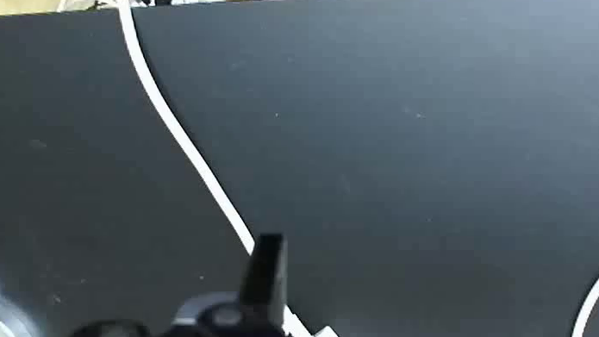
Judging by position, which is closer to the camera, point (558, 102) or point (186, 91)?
point (558, 102)

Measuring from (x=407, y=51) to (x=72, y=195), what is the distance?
343 mm

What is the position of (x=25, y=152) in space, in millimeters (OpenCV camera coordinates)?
(-259, -15, 620)

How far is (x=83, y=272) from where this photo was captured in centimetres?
63.1

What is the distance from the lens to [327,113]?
1.746 ft

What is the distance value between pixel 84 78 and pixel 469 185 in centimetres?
35.3

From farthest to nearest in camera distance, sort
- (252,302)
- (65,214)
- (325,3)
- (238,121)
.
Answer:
(65,214) → (238,121) → (325,3) → (252,302)

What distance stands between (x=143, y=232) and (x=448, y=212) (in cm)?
28.4

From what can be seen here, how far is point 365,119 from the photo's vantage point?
0.524 metres

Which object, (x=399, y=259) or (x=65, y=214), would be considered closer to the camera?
(x=399, y=259)

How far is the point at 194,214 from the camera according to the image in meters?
0.586

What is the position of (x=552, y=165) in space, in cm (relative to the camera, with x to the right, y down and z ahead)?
(20.1, -0.2, 49.1)

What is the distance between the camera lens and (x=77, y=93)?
1.942 feet

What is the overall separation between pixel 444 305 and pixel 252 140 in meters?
0.220

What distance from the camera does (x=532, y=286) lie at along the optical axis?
515 millimetres

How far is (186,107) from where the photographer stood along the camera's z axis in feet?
1.855

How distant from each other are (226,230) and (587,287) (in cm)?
31.5

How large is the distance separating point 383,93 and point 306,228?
138 millimetres

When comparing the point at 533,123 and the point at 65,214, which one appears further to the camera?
the point at 65,214

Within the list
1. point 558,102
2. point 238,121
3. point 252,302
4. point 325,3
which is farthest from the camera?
point 238,121

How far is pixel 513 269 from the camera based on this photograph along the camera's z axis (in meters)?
0.517

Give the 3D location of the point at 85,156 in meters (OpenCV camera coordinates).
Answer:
(-0.198, -0.011, 0.603)

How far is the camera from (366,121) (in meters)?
0.524
